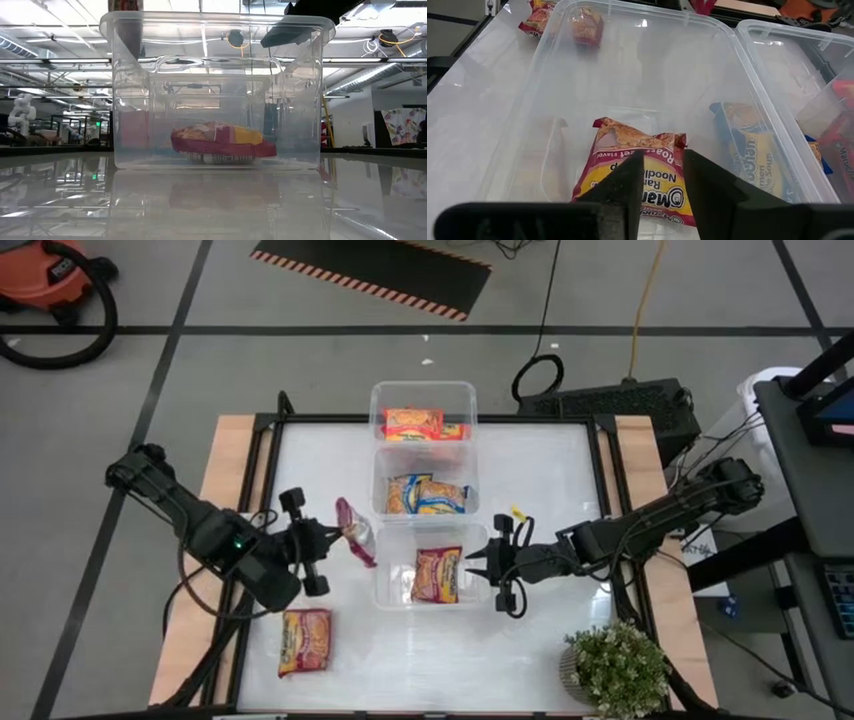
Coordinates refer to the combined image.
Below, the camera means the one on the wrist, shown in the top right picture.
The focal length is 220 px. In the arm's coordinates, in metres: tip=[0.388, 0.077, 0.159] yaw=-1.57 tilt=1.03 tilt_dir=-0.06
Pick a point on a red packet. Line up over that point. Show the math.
Red packet: pixel (660, 172)
Spot straight below the gripper: (633, 228)
Gap right in the picture ≈ 0.023 m
Gap up in the picture ≈ 0.044 m
Picture right, in the arm's axes = (cos(yaw), sin(yaw)) = (cos(-1.57), sin(-1.57)) = (0.001, -1.000)
Picture up, in the arm's axes = (-sin(yaw), cos(yaw)) = (1.000, 0.001)
Move = gap right × picture right + gap up × picture up = 0.023 × (0.001, -1.000) + 0.044 × (1.000, 0.001) = (0.044, -0.023) m
Target = tip + move = (0.388, 0.077) + (0.044, -0.023) = (0.432, 0.054) m
Length of the move = √(0.044² + (-0.023)²) = 0.050 m
Lined up already (within 0.02 m)? 0.050 ≥ 0.02, so no
